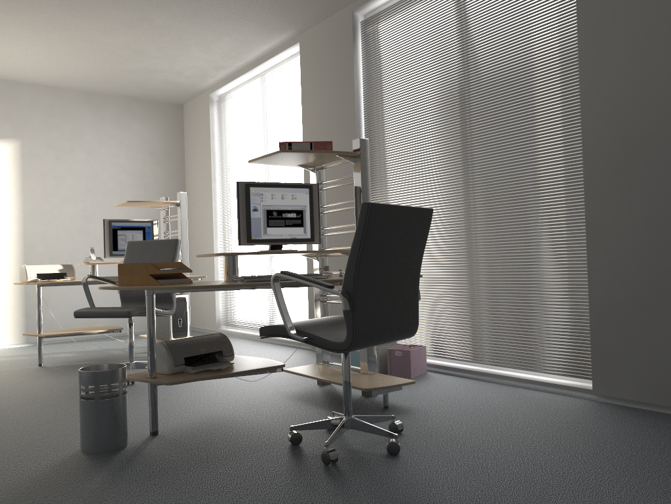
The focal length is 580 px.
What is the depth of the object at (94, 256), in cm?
552.6
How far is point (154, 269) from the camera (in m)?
3.01
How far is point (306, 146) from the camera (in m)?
3.57
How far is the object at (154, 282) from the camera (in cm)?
304.3
